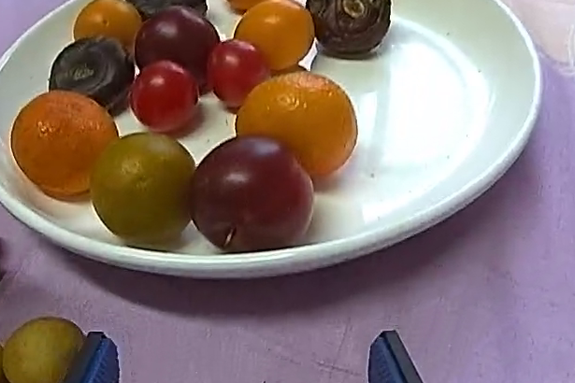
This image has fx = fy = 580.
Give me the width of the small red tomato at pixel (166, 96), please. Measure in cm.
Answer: 3.1 centimetres
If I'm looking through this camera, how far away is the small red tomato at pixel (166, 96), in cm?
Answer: 23.6 centimetres
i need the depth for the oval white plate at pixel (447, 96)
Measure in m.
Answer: 0.248 metres
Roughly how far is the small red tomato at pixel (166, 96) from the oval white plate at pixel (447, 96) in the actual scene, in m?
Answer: 0.125 metres
